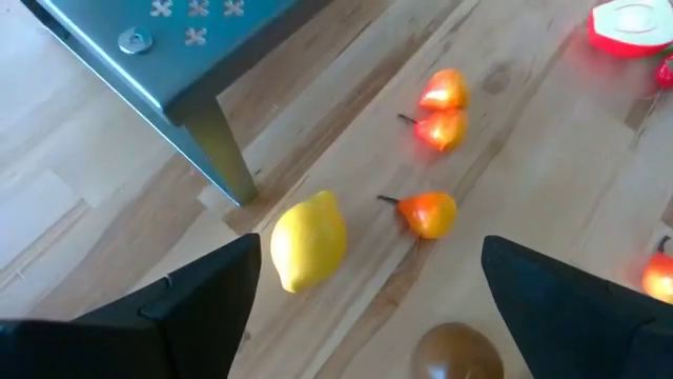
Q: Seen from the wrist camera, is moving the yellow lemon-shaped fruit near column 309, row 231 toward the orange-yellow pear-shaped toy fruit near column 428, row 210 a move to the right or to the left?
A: Right.
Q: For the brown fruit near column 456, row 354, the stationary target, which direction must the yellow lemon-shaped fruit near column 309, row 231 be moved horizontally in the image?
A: Right.
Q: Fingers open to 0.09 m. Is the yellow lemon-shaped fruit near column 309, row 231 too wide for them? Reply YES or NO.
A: NO.
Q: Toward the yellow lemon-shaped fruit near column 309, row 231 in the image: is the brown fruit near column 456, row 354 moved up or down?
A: Up.
